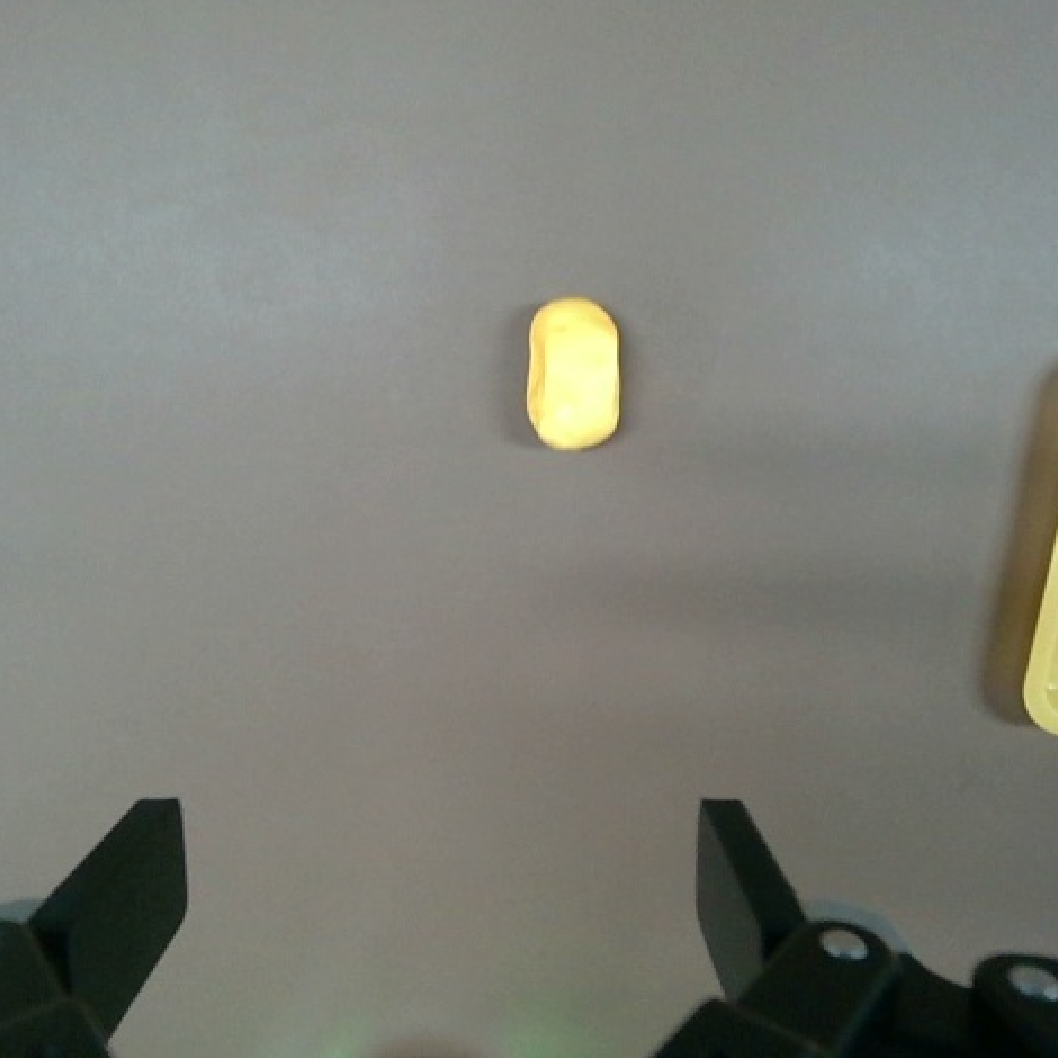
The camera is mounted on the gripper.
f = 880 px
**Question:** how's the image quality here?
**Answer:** it's a bit soft and grainy, with the small yellow object looking overexposed.

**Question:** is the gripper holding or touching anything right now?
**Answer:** no, the jaws are open and there's nothing between them.

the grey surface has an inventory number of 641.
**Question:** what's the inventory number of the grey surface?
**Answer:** the grey surface's inventory number is 641.

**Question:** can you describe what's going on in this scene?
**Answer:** a small, rounded yellow object sits on a plain grey surface, with the edge of another yellow item cut off at the right side. the dark jaws of an open gripper show at the bottom corners.

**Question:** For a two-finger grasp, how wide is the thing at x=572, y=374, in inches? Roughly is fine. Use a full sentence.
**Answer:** The thing at x=572, y=374 is approximately 2 inches in width.

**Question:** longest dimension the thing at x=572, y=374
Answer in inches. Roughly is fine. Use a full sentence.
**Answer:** Tip to tip, the thing at x=572, y=374 measures about 4 inches.

